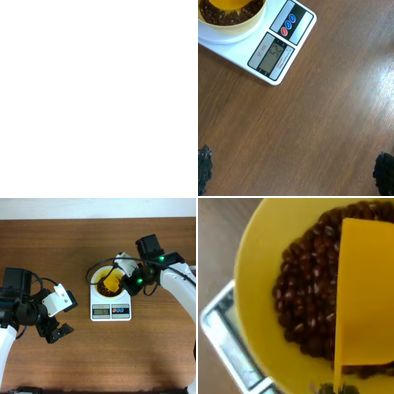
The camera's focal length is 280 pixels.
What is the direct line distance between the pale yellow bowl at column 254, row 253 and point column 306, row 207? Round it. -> 0.04 meters.
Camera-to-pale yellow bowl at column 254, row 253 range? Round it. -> 0.15 meters.
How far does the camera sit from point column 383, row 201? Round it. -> 0.15 meters.
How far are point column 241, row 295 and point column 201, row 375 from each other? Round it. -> 0.13 meters.
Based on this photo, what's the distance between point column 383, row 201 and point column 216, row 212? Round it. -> 0.16 meters.
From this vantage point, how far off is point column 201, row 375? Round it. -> 0.25 meters.
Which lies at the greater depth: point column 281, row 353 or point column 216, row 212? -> Point column 216, row 212.
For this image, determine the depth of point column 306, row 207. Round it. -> 0.15 meters.
